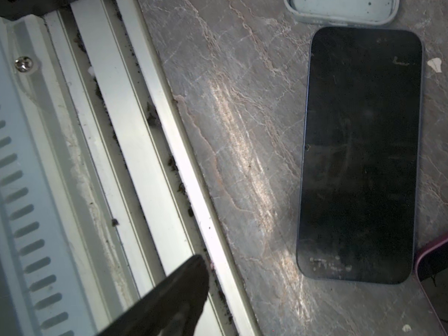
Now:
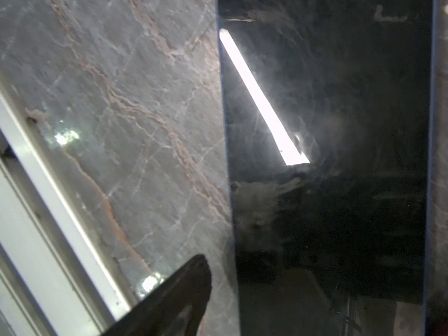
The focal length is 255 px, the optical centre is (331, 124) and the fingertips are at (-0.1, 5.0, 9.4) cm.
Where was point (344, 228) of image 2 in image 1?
[370, 175]
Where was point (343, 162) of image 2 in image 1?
[372, 135]
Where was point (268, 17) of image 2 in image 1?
[337, 56]
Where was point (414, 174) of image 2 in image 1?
[412, 145]
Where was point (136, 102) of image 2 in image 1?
[247, 95]
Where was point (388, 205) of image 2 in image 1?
[396, 162]
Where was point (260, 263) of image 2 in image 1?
[317, 197]
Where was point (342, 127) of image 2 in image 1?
[373, 116]
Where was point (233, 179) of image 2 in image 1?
[306, 143]
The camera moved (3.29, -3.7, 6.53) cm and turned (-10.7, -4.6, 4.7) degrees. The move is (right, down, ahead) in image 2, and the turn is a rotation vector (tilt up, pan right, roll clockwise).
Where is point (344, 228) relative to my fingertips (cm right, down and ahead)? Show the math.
Same point in image 1: (370, 175)
Lens distortion: small
Corrected for the turn = (370, 175) rotated by (10.7, 4.6, -4.7) degrees = (392, 123)
Parallax in y = 123 - 228 = -105 px
Pixels from centre = 123 - 124 = -1 px
Depth = (focal length · move down - pixels from centre · move ahead) / parallax = (255 · (-3.7) - (-1) · 6.53) / (-105) = (-943.5 - (-6.53)) / (-105) = -936.97 / (-105) = 8.9 cm
Right of the camera ≈ 0.5 cm
Down from the camera ≈ 3.4 cm
From the fingertips = (right, down, depth) - fingertips = (0.5, 3.4, 8.9) - (-0.1, 5.0, 9.4) = (0.6, -1.6, -0.5) cm
Would the fingertips close on that exact spot? maybe
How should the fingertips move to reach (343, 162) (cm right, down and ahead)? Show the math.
Same point in image 1: (372, 135)
Lens distortion: small
Corrected for the turn = (372, 135) rotated by (10.7, 4.6, -4.7) degrees = (393, 83)
Parallax in y = 83 - 162 = -79 px
Pixels from centre = 83 - 124 = -41 px
Depth = (focal length · move down - pixels from centre · move ahead) / parallax = (255 · (-3.7) - (-41) · 6.53) / (-79) = (-943.5 - (-267.73)) / (-79) = -675.77 / (-79) = 8.6 cm
Right of the camera = (x - centre x) · depth / focal length = (343 - 331) · 8.6 / 255 = 0.4 cm
Down from the camera = (y - centre y) · depth / focal length = (162 - 124) · 8.6 / 255 = 1.3 cm
From the fingertips = (right, down, depth) - fingertips = (0.4, 1.3, 8.6) - (-0.1, 5.0, 9.4) = (0.5, -3.7, -0.8) cm
Would the fingertips close on that exact spot? no
